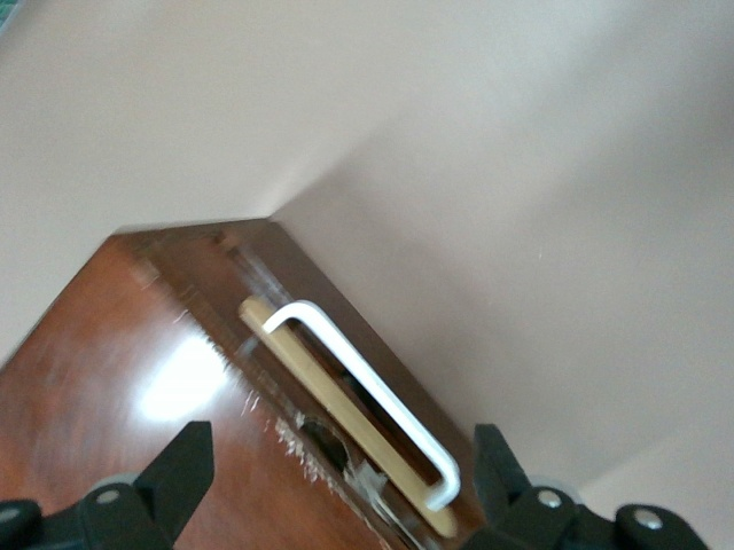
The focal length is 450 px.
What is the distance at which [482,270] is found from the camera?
0.418 metres

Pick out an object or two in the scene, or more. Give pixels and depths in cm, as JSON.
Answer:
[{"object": "handle", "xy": [367, 384], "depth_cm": 29.0}]

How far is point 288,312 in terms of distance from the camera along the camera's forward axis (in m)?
0.292

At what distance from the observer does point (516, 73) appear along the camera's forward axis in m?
0.381

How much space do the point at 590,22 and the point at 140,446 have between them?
0.455 metres

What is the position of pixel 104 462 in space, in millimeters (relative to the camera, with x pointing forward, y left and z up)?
(269, 163, -112)

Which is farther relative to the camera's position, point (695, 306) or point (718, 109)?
point (695, 306)

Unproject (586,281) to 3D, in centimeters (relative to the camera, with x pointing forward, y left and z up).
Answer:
(40.0, -19.5, -0.1)

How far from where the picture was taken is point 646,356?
40.0 cm

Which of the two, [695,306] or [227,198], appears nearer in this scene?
[695,306]

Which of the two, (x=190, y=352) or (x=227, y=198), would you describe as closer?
(x=190, y=352)

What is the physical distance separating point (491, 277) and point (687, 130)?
19.8 centimetres

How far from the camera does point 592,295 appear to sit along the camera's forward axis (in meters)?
0.401

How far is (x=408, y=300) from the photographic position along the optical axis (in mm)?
436

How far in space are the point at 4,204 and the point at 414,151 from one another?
47.0 cm

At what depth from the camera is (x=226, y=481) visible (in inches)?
9.96

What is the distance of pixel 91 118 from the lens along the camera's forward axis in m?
0.464

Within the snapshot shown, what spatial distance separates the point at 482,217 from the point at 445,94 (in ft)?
0.376
